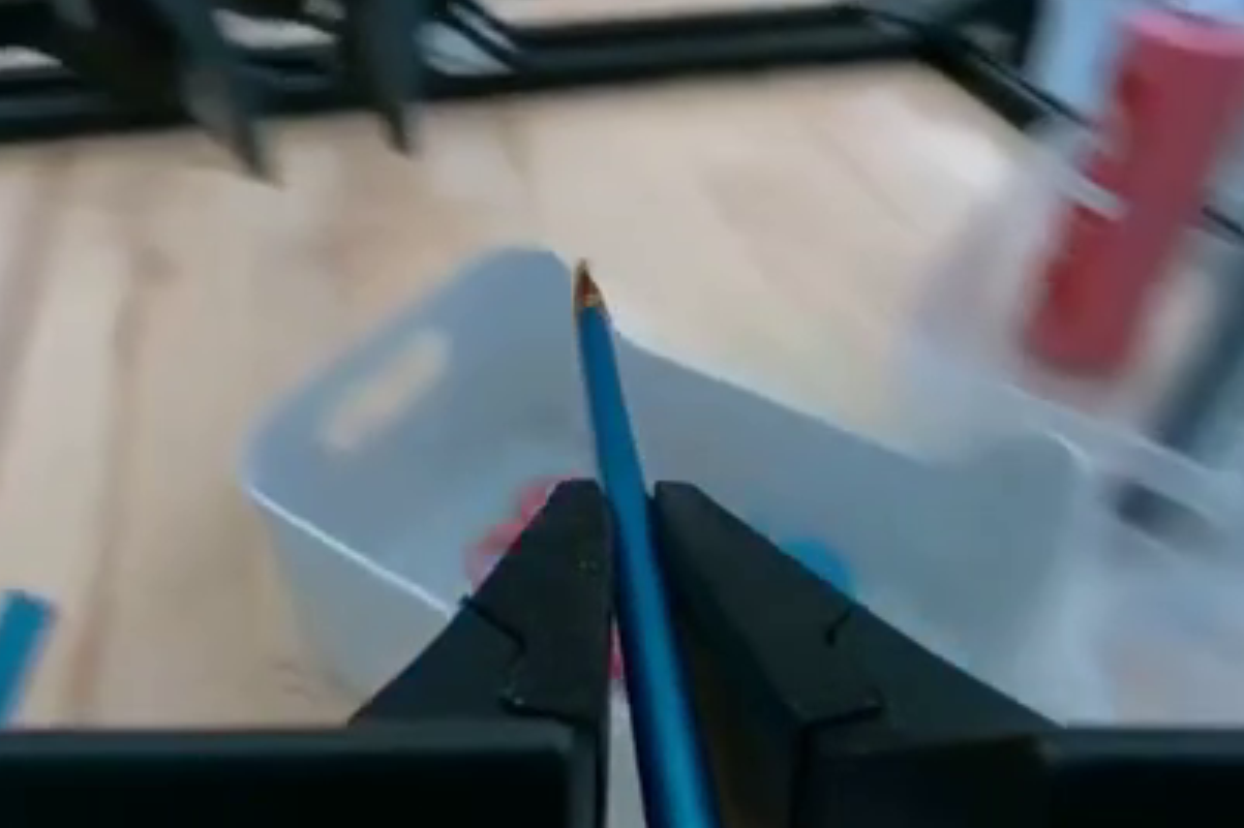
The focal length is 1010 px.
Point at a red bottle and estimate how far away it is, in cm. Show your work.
Position in the image: (1199, 48)
Edge pixels: (1099, 125), (1207, 180)
Span in the image = sqrt((1207 - 1099)^2 + (180 - 125)^2) = 121 px
Physical span: about 3.9 cm
Distance from the camera = focal length * physical span / span in the image = 1010 * 3.9 / 121 = 32.6 cm
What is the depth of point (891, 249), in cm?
48.3
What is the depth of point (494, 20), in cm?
62.5
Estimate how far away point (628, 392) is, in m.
0.334
